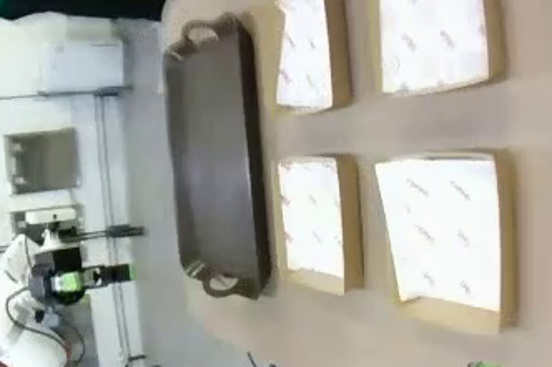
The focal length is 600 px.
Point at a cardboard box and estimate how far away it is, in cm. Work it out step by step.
Pixel: (448, 210)
Edges: (442, 153), (456, 328)
Span in pixels = sqrt((456 - 442)^2 + (328 - 153)^2) = 176 px
Physical span ≈ 15.0 cm
Distance = focal length * physical span / span in pixels = 600 * 15.0 / 176 = 51.1 cm
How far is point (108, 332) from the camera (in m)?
3.963
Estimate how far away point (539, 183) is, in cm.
43.0
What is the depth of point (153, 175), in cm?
355.2
